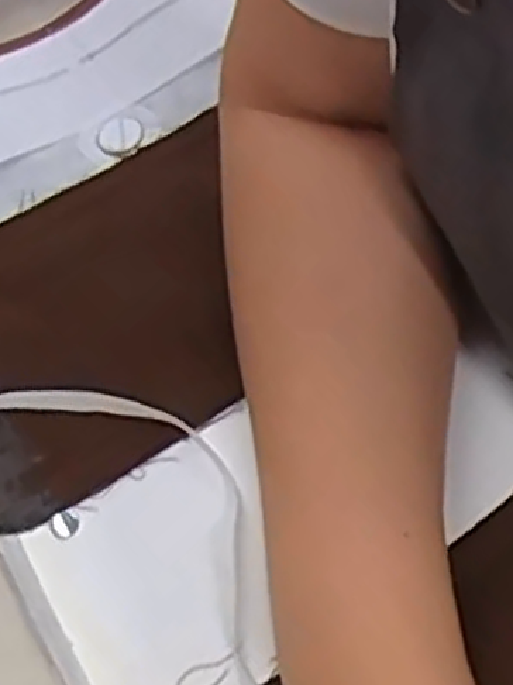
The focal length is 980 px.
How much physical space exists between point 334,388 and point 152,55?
21.6cm

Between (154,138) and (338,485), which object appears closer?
(338,485)

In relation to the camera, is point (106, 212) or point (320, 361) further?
point (106, 212)

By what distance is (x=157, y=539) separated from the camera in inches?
14.01

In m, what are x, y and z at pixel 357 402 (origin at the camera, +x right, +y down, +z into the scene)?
(0.032, 0.018, 0.312)

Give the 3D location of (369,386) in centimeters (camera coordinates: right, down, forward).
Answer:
(3.6, 1.3, 31.3)

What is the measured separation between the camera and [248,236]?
1.162 ft

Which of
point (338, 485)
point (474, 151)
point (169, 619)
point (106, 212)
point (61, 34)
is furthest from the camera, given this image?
point (61, 34)

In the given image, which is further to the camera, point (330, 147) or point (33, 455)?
point (33, 455)

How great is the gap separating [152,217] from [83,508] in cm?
12.0

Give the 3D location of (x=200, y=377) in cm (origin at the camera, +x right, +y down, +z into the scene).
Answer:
(-2.1, 1.2, 37.9)

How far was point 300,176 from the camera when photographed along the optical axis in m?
0.339

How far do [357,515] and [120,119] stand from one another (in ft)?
0.741

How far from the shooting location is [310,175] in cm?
33.6

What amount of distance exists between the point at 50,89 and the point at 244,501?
8.64 inches

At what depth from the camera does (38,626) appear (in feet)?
1.139

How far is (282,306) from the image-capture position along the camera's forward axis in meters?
0.337

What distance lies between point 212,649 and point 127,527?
0.165ft

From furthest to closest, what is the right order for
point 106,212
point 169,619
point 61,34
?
point 61,34
point 106,212
point 169,619

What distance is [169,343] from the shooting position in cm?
38.1

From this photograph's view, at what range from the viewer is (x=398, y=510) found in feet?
0.989

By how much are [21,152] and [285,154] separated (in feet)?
0.477

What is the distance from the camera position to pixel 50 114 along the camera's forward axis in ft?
1.462
